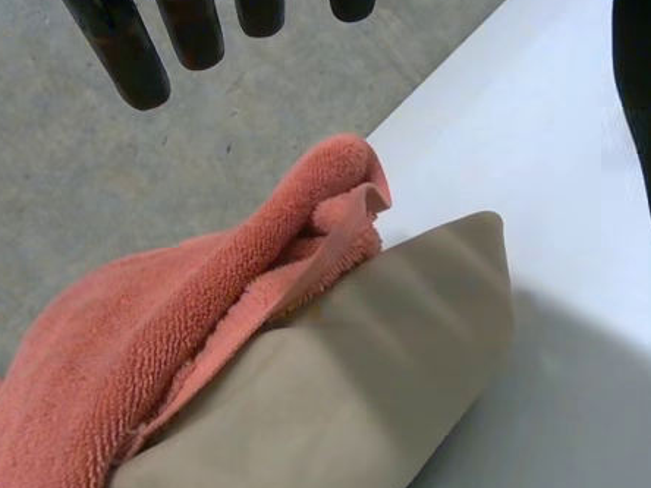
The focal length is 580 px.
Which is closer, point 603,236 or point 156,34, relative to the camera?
point 603,236

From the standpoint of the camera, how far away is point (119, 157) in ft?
1.99

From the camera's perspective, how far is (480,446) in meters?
0.22

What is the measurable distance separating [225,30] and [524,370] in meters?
0.49

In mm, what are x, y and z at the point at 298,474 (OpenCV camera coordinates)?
(-8, 70, 177)

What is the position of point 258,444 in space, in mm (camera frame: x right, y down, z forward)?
(-20, 62, 182)

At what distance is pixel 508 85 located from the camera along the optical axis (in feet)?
1.49

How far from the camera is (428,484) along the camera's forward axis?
224mm

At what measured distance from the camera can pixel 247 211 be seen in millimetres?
650

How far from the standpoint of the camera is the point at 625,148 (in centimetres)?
28.3

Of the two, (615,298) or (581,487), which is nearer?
(581,487)

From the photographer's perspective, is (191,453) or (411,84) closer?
(191,453)

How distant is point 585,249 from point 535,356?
2.31 inches

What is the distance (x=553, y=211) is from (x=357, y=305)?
141 millimetres

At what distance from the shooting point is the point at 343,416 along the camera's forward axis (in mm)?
184

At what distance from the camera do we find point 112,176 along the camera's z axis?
61.0 centimetres

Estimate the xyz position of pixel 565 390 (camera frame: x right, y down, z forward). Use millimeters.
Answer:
(90, 55, 209)

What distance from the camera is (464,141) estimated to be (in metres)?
0.44

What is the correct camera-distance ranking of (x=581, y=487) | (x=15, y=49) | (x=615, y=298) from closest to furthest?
(x=581, y=487), (x=615, y=298), (x=15, y=49)

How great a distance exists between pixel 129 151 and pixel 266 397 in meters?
0.48

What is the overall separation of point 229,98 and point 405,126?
0.19m

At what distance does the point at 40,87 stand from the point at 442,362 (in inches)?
20.72

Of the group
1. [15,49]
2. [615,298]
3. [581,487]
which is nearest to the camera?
[581,487]
